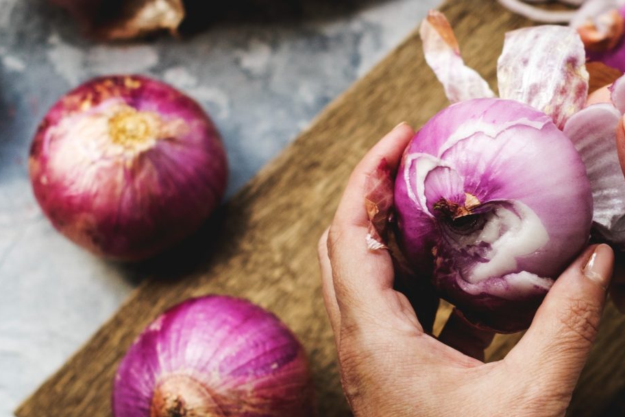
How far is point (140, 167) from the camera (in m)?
0.50
